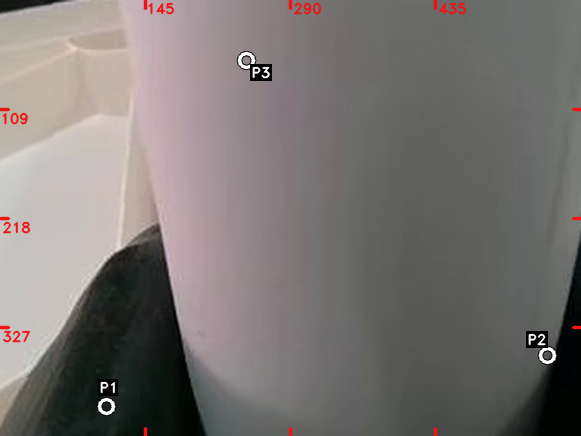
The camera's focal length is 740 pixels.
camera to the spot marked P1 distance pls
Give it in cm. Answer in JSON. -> {"answer_cm": 5.9}
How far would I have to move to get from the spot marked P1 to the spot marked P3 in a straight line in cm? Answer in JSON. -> {"answer_cm": 3.0}
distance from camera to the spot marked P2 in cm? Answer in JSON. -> {"answer_cm": 6.4}
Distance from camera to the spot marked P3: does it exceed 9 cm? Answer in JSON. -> {"answer": false}
